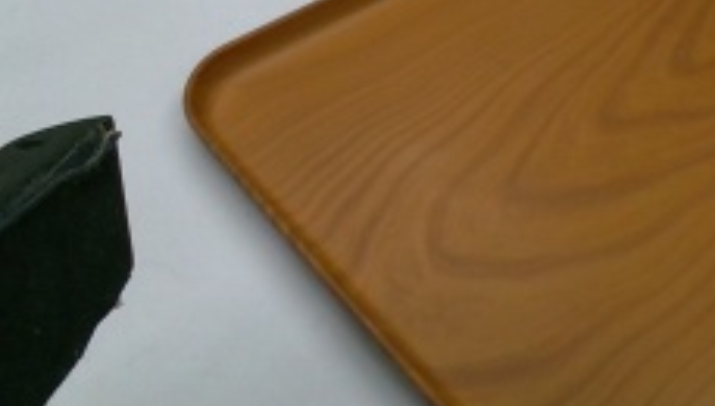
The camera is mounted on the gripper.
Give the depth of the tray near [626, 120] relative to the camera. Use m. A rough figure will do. Around 0.26 meters.
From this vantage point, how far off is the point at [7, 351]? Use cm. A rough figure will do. Around 7 centimeters.
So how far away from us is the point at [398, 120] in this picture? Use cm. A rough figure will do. Around 27 centimeters.
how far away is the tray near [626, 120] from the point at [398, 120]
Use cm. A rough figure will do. Around 9 centimeters.
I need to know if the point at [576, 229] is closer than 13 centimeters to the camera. No.
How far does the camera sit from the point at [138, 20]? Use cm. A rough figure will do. Around 31 centimeters.
